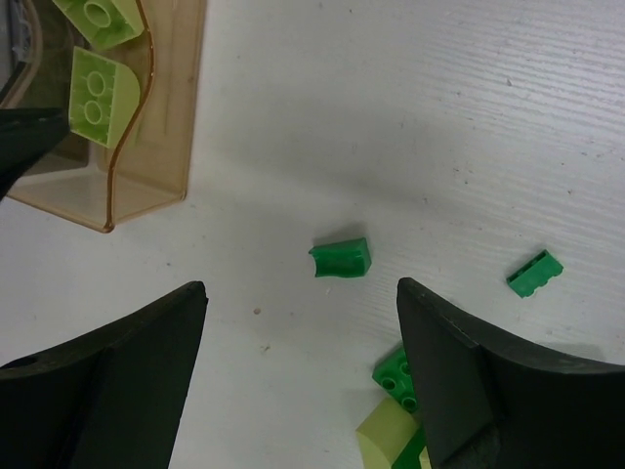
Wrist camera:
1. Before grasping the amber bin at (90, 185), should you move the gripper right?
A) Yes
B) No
B
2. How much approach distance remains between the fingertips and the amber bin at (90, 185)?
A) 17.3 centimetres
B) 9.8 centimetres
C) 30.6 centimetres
B
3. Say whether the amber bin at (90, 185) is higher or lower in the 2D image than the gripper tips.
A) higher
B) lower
A
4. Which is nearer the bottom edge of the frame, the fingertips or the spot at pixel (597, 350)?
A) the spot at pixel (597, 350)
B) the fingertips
A
